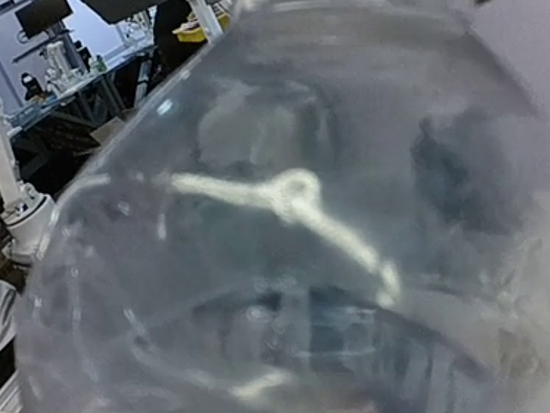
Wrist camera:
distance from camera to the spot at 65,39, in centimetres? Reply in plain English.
The distance from the camera to the spot at 65,39 is 288.7 centimetres.
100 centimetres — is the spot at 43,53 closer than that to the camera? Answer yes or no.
no
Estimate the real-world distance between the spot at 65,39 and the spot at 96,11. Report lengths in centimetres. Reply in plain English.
The spot at 96,11 lies at a distance from the spot at 65,39 of about 233.7 centimetres.
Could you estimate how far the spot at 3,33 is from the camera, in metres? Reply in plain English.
The camera is separated from the spot at 3,33 by 2.877 metres.
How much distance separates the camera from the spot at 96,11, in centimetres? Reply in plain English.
Seen from the camera, the spot at 96,11 lies at a depth of 87.2 centimetres.
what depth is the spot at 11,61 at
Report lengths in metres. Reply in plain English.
From where the picture was taken, the spot at 11,61 is about 2.961 metres away.
